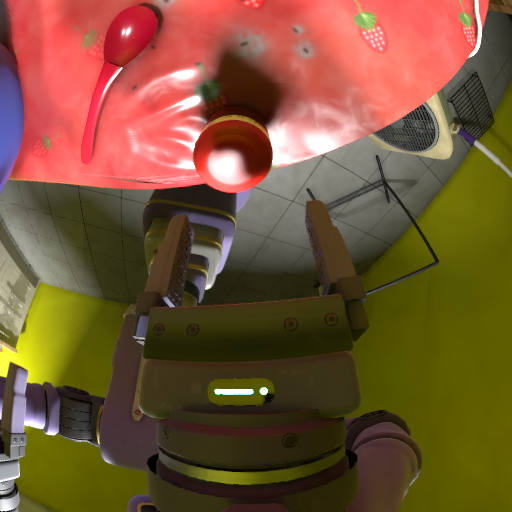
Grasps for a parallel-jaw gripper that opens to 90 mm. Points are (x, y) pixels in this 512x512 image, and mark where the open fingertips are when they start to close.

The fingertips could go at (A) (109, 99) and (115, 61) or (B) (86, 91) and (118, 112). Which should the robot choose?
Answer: B

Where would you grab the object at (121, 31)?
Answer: [[91, 85], [118, 101]]

